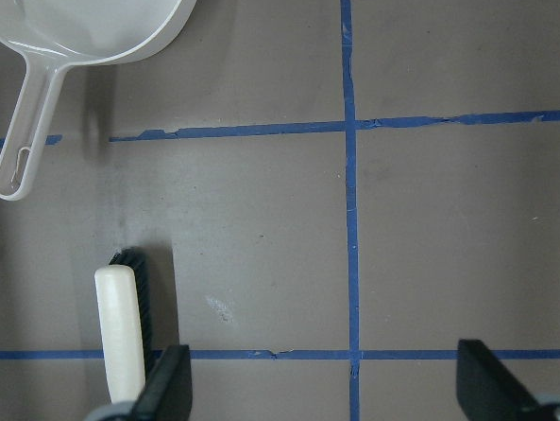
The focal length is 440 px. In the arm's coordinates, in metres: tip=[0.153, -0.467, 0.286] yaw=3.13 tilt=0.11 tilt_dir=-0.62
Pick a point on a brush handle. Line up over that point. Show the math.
Brush handle: at (114, 279)
Where the gripper would land: (325, 235)
Error right in the image ≈ -0.203 m
Error up in the image ≈ -0.032 m
Image right, in the arm's axes = (cos(yaw), sin(yaw)) = (cos(3.13), sin(3.13)) = (-1.000, 0.012)
Image up, in the arm's axes = (-sin(yaw), cos(yaw)) = (-0.012, -1.000)
Move = error right * image right + error up * image up = -0.203 * (-1.000, 0.012) + (-0.032) * (-0.012, -1.000) = (0.203, 0.030) m
Target = tip + move = (0.153, -0.467) + (0.203, 0.030) = (0.356, -0.437) m
Length of the move = sqrt(0.203^2 + 0.030^2) = 0.205 m
Lined up already (within 0.02 m)? 0.205 >= 0.02, so no
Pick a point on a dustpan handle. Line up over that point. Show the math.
Dustpan handle: at (26, 134)
Where the gripper would land: (325, 235)
Error right in the image ≈ -0.264 m
Error up in the image ≈ 0.106 m
Image right, in the arm's axes = (cos(yaw), sin(yaw)) = (cos(3.13), sin(3.13)) = (-1.000, 0.012)
Image up, in the arm's axes = (-sin(yaw), cos(yaw)) = (-0.012, -1.000)
Move = error right * image right + error up * image up = -0.264 * (-1.000, 0.012) + 0.106 * (-0.012, -1.000) = (0.263, -0.109) m
Target = tip + move = (0.153, -0.467) + (0.263, -0.109) = (0.416, -0.576) m
Length of the move = sqrt(0.263^2 + (-0.109)^2) = 0.285 m
Lined up already (within 0.02 m)? 0.285 >= 0.02, so no
